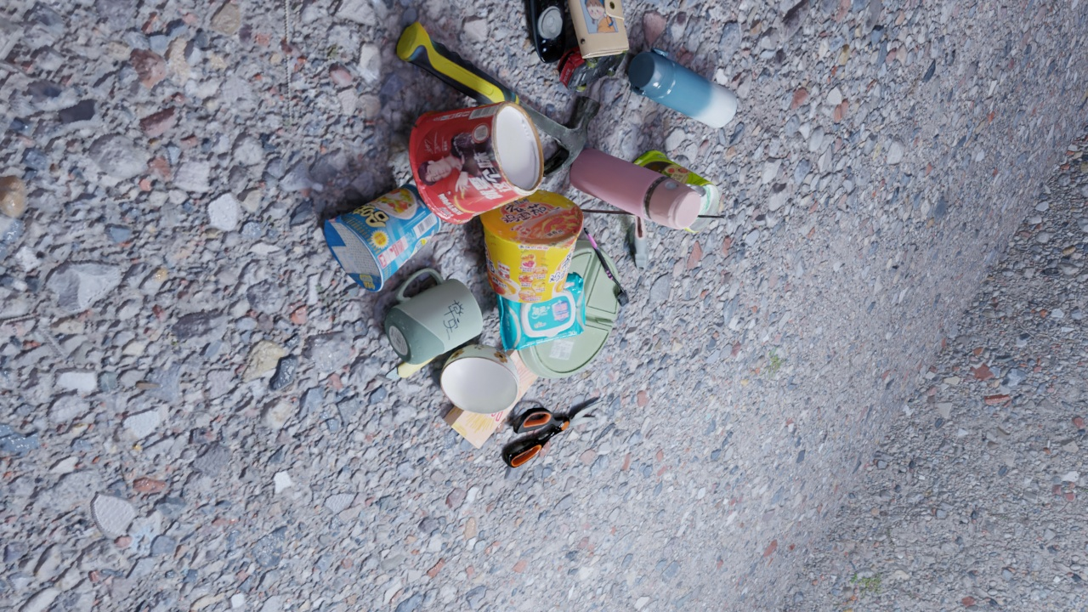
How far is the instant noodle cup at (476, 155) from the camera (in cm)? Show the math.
Opposite edges: (409, 162), (543, 162)
True size parallel to the image plane: about 15.6 cm
Size in pixels = 543 - 409 = 134 px
Focal length: about 780 px
Depth = focal length * true size / size in pixels = 780 * 15.6 / 134 = 90.8 cm
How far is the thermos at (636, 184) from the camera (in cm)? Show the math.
Opposite edges: (572, 163), (698, 215)
True size parallel to the image plane: about 19.0 cm
Size in pixels = sqrt((698 - 572)^2 + (215 - 163)^2) = 136 px
Depth = focal length * true size / size in pixels = 780 * 19.0 / 136 = 109.0 cm
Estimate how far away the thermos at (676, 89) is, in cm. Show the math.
Opposite edges: (629, 63), (734, 115)
True size parallel to the image plane: about 17.7 cm
Size in pixels = sqrt((734 - 629)^2 + (115 - 63)^2) = 117 px
Depth = focal length * true size / size in pixels = 780 * 17.7 / 117 = 118.0 cm
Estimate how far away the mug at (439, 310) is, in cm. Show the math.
Opposite edges: (386, 336), (470, 291)
True size parallel to the image plane: about 12.5 cm
Size in pixels = sqrt((470 - 386)^2 + (336 - 291)^2) = 95 px
Depth = focal length * true size / size in pixels = 780 * 12.5 / 95 = 102.6 cm
